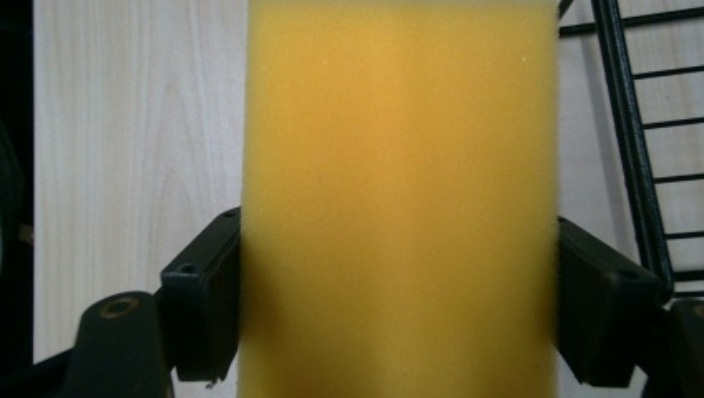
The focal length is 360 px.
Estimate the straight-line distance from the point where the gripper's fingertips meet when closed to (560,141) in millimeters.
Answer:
92

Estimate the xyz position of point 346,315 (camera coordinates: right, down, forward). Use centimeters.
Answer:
(-0.1, 2.3, 7.1)

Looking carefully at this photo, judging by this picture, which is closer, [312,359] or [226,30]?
[312,359]

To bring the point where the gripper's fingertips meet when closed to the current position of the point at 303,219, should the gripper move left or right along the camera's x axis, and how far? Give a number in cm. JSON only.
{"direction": "left", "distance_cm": 1.8}

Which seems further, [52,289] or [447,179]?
[52,289]

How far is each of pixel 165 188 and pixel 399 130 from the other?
0.133 meters

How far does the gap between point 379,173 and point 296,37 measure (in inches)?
1.23

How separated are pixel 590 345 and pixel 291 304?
0.059 metres

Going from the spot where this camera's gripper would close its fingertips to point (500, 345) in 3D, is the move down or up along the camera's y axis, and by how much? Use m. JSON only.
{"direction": "down", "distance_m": 0.021}

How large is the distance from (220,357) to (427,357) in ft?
0.136

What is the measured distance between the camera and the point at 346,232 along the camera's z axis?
70 mm

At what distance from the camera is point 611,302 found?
0.211 ft

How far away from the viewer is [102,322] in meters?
0.060

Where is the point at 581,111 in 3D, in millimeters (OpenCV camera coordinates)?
(97, -37, 149)

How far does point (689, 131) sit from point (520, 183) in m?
0.128

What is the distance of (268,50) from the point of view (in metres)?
0.073

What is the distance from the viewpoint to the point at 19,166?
0.856 feet

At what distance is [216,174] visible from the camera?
0.162 metres

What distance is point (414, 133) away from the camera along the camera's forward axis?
6.9cm

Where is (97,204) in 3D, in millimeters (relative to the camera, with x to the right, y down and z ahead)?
(-117, 2, 165)

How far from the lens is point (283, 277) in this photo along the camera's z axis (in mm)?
73

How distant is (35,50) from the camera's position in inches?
6.93

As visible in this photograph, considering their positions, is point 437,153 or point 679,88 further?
point 679,88

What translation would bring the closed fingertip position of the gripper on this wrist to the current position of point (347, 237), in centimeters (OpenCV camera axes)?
(-1.0, -0.1, -4.2)
